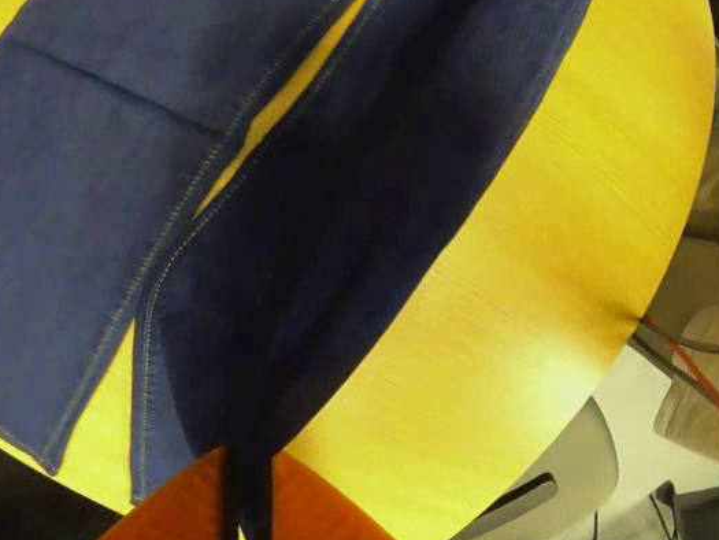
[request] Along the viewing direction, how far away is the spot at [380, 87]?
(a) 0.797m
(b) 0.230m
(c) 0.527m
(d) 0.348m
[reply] b
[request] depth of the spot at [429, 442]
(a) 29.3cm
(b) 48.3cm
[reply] a
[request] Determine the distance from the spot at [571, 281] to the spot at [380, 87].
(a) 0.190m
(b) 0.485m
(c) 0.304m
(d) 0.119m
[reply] a
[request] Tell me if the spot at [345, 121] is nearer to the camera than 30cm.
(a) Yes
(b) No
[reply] a
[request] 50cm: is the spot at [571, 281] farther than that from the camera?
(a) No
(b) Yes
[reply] a
